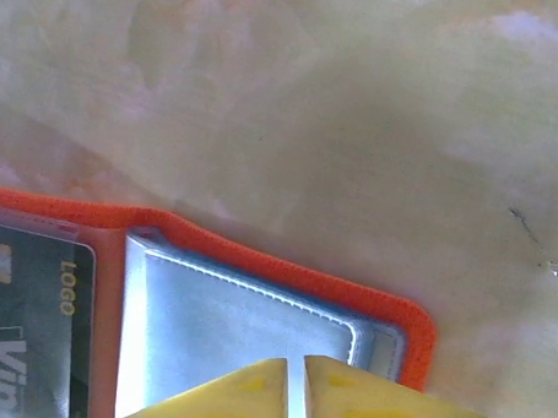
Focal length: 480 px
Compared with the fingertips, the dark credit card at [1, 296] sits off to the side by 7.8 cm left.
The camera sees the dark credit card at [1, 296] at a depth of 12.7 cm.
